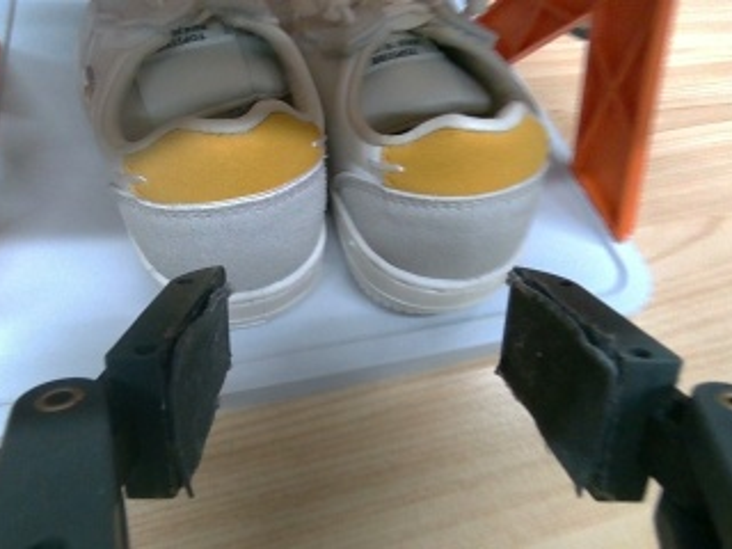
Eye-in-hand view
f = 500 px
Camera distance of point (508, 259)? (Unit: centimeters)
Approximately 15.4 cm.

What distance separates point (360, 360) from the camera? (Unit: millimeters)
Approximately 157 mm.

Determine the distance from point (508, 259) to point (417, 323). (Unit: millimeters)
Approximately 36 mm.

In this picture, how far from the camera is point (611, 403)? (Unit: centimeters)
Approximately 7.3 cm.

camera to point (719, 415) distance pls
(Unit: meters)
Approximately 0.065 m.

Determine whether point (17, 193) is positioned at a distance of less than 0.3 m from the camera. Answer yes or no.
Yes.

